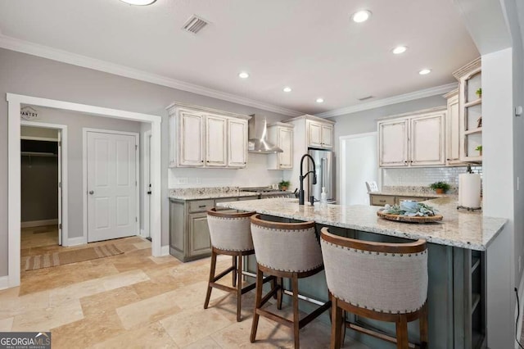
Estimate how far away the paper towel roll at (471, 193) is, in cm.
228.1
